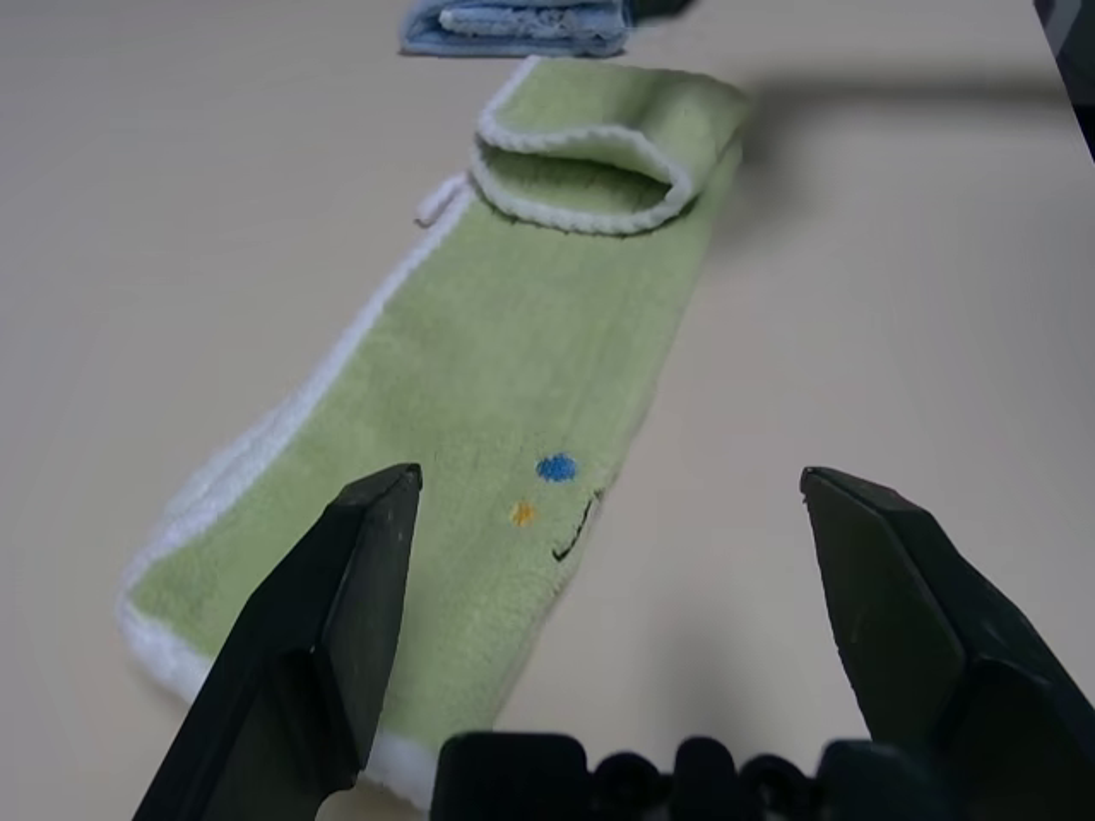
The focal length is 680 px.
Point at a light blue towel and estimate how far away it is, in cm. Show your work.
Position in the image: (438, 26)
Opposite edges: (402, 28), (628, 28)
Size in pixels = 628 − 402 = 226 px
True size ≈ 16.7 cm
Distance from the camera = focal length × true size / size in pixels = 680 × 16.7 / 226 = 50.2 cm
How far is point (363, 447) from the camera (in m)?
0.23
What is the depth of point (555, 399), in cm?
23.7
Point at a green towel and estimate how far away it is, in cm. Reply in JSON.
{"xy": [500, 363], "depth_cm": 24.8}
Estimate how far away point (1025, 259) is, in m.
0.30
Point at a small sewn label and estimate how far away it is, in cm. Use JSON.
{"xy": [556, 469], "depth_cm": 22.0}
